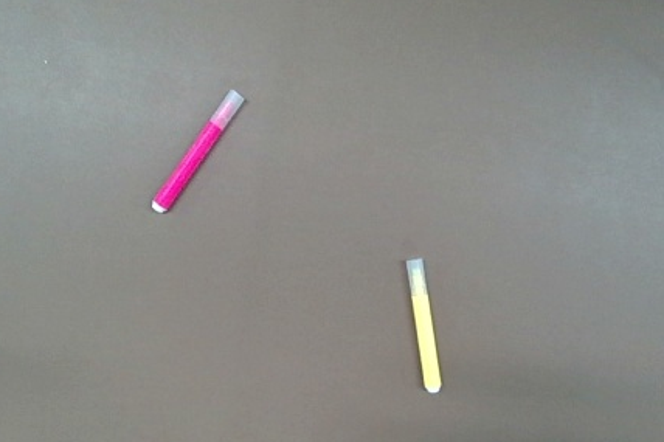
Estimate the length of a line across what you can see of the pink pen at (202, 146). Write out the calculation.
True size ≈ 13.1 cm
Endpoints: (157, 210), (239, 95)
Size in pixels = √((239 − 157)² + (210 − 95)²) = 141 px
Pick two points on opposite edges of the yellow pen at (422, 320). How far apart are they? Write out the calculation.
True size ≈ 13.0 cm
Endpoints: (414, 260), (433, 390)
Size in pixels = √((433 − 414)² + (390 − 260)²) = 131 px
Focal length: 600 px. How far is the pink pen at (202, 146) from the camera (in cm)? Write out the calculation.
Depth = focal length × true size / size in pixels = 600 × 13.1 / 141 = 55.7 cm
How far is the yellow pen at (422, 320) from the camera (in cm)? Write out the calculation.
Depth = focal length × true size / size in pixels = 600 × 13.0 / 131 = 59.5 cm
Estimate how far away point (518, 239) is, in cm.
57.0
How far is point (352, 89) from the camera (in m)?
0.554
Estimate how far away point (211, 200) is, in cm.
57.2
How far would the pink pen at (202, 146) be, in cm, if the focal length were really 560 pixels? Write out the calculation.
Depth = focal length × true size / size in pixels = 560 × 13.1 / 141 = 52.0 cm
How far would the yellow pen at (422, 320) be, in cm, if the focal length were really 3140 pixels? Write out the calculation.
Depth = focal length × true size / size in pixels = 3140 × 13.0 / 131 = 311.6 cm
